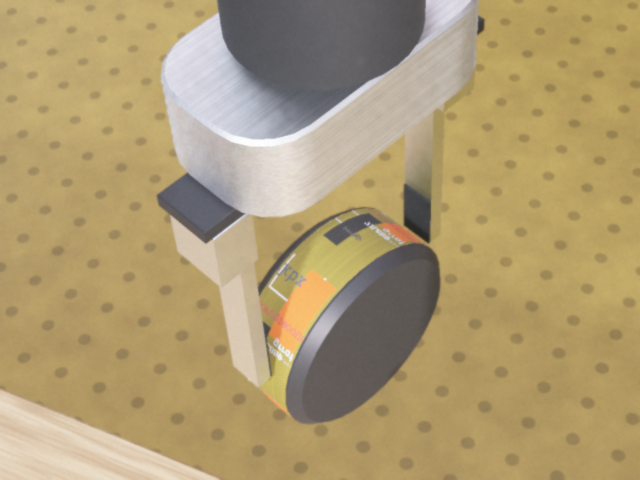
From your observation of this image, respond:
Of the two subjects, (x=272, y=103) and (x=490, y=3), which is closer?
(x=272, y=103)

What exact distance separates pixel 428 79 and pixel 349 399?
0.168 meters

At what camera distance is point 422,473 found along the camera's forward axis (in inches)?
59.10

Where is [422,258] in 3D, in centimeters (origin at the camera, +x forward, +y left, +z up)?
(52.3, -3.9, -0.7)

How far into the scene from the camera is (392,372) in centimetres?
56.3

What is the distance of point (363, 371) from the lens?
0.541m

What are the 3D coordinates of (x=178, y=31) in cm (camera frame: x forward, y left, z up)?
(198.4, 20.4, 30.1)

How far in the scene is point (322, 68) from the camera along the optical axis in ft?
1.278

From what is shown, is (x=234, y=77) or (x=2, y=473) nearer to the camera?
(x=234, y=77)

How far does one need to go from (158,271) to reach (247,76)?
1308 millimetres

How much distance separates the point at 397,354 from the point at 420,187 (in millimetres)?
74

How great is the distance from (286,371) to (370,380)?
0.056 metres

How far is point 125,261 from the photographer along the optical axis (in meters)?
1.711

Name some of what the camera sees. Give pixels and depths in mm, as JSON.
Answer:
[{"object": "can", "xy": [344, 312], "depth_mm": 499}]

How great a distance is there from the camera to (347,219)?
519 mm

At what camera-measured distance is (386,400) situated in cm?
156.4

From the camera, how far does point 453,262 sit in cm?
169.0

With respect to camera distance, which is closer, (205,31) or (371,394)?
(205,31)
